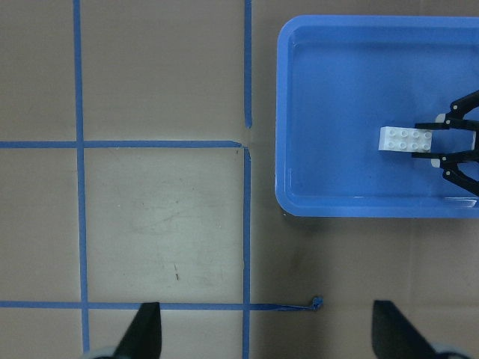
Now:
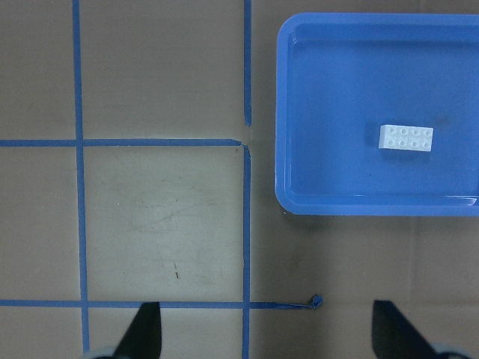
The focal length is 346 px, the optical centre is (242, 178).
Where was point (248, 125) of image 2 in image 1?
[249, 127]
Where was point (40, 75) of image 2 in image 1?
[40, 76]
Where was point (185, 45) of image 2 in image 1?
[185, 47]
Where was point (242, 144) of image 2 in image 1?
[242, 146]
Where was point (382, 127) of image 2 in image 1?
[381, 129]
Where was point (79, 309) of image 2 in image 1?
[79, 310]
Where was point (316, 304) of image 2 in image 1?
[316, 306]
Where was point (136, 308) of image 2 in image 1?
[136, 309]
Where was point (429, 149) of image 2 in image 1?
[428, 151]
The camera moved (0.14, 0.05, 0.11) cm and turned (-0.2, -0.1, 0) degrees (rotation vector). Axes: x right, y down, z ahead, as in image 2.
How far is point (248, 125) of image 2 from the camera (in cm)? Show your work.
Match in image 1: (249, 127)
Lens distortion: small
With the camera's turn undone = (249, 127) rotated by (0.2, 0.1, 0) degrees = (250, 126)
Parallax in x = 250 - 248 = 2 px, too small to triangulate
Depth ≈ 49.4 cm
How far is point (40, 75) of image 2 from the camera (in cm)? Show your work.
Match in image 1: (40, 76)
Lens distortion: small
With the camera's turn undone = (40, 76) rotated by (0.2, 0.1, 0) degrees = (41, 75)
Parallax in x = 41 - 40 = 1 px, too small to triangulate
Depth ≈ 49.5 cm
